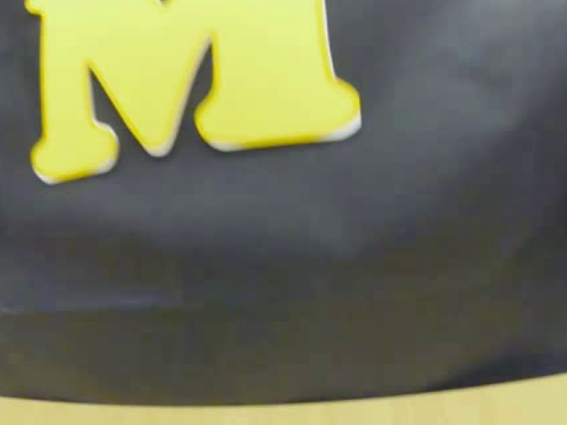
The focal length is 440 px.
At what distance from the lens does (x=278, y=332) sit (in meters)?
0.461

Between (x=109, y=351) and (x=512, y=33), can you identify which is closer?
(x=512, y=33)

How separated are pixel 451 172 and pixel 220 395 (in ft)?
1.364

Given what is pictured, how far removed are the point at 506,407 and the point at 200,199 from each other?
452mm

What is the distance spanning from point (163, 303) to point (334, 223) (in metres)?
0.217

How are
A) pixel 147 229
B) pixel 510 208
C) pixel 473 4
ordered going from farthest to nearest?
pixel 147 229, pixel 510 208, pixel 473 4

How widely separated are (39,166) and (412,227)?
42.1 cm

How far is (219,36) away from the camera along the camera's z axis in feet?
1.229

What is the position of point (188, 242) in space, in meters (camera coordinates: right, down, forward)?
(-0.098, 0.032, 0.433)

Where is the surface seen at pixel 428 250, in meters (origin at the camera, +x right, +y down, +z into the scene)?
(0.145, 0.042, 0.409)

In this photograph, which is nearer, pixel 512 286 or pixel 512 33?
pixel 512 33

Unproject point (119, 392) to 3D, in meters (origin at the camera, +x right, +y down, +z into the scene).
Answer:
(-0.247, 0.269, 0.525)

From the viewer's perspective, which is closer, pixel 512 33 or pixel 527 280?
pixel 512 33

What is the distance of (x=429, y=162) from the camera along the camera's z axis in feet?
1.250

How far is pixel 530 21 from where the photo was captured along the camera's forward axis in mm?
324

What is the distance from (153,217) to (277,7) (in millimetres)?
263

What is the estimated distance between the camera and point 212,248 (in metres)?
0.432

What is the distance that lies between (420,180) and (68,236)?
0.386 meters

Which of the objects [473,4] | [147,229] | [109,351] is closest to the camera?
[473,4]

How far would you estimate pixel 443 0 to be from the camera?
337 mm

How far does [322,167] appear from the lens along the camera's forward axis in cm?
39.6

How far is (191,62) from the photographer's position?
38.4 centimetres

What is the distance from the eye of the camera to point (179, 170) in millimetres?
414
